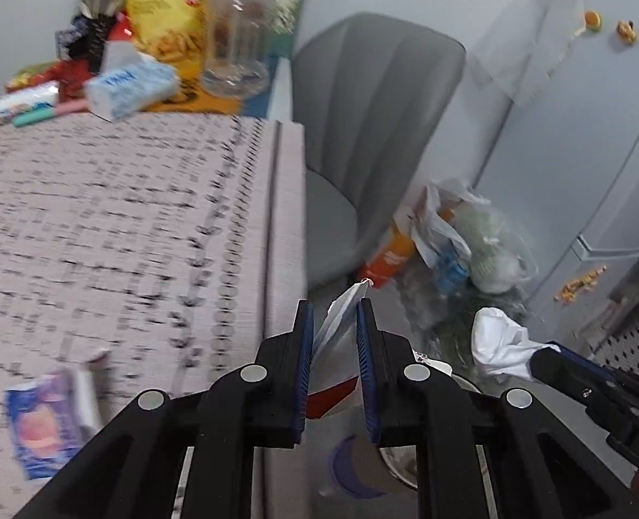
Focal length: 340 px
Query: What depth would a depth sensor at the camera report for point column 223, row 74? I need it in inches. Reply in plain English.
Result: Maybe 18.6 in.
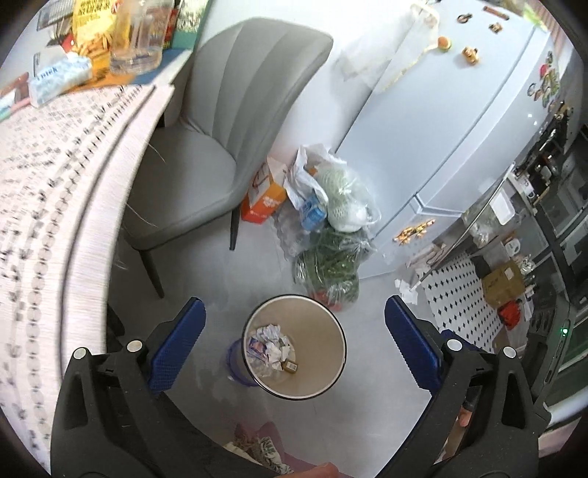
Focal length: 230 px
Query: What depth would a depth sensor at the camera report for point column 430, row 270? I need it in inches. Reply in plain English.
Result: Maybe 44.6 in.
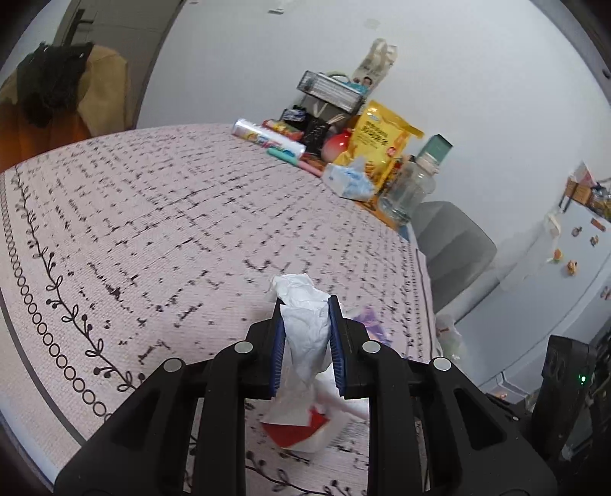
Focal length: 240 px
Query: What depth would a depth sensor at the camera report for point column 453, row 170? I need it in inches. Reply in plain English.
Result: Maybe 34.2 in.
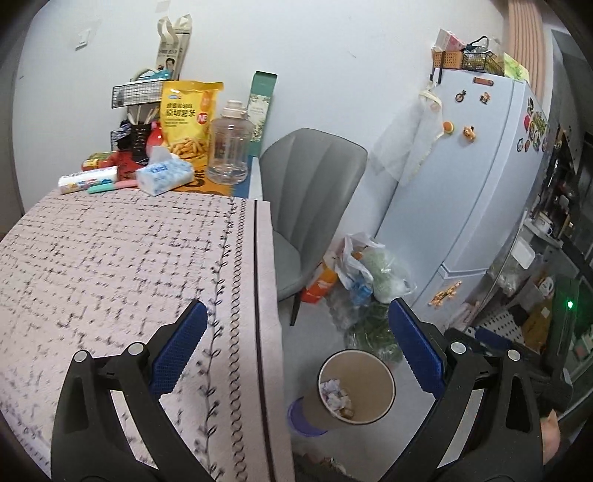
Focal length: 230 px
Query: What depth would a depth sensor at the camera report for point column 250, row 98? I need it in inches. Reply in plain English.
Result: Maybe 29.3 in.
